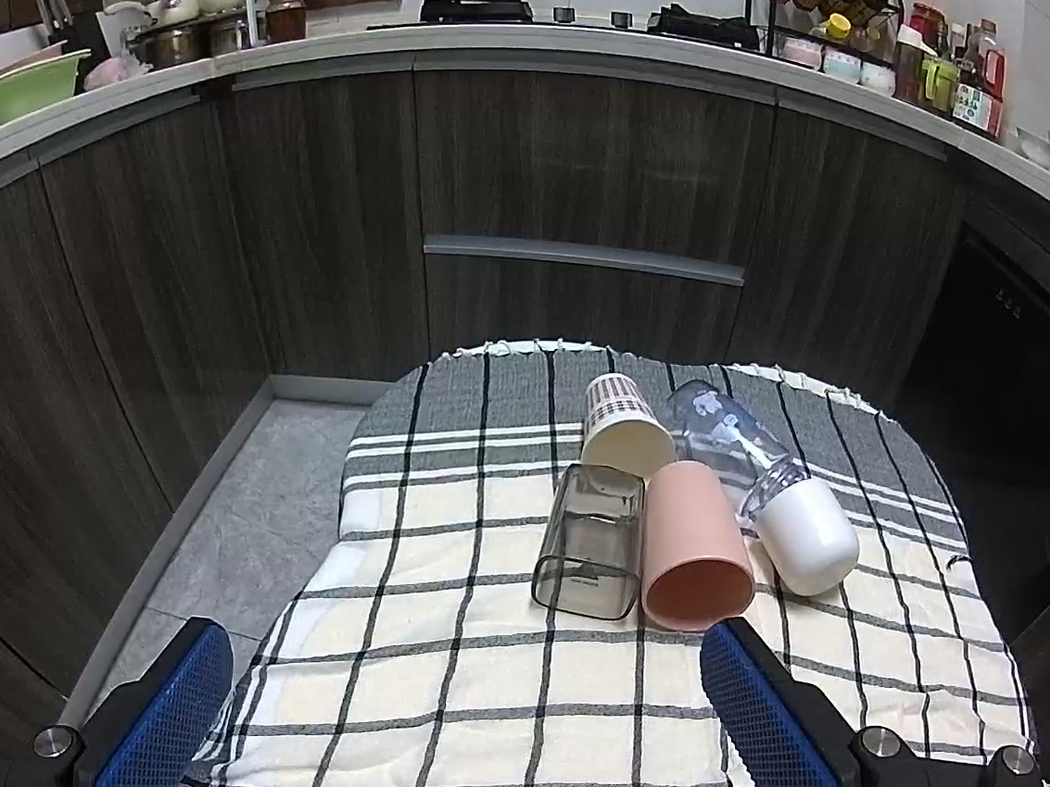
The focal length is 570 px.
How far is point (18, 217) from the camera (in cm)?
49.8
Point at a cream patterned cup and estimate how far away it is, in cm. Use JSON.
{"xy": [622, 428], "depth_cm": 41.3}
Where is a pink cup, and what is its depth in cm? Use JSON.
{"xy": [696, 551], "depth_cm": 32.3}
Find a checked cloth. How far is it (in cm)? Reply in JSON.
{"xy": [474, 759], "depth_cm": 29.6}
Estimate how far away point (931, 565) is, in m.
0.371
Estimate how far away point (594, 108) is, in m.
0.769
